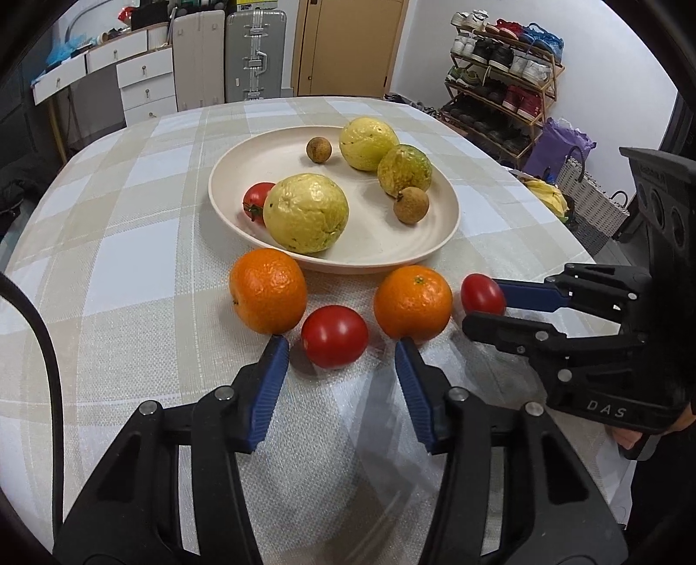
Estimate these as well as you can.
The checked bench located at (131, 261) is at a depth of 176 mm.
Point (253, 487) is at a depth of 100 mm.
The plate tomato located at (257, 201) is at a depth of 195 mm.
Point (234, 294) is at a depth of 134 mm.
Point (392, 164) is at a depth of 232 mm.
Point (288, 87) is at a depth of 2194 mm.
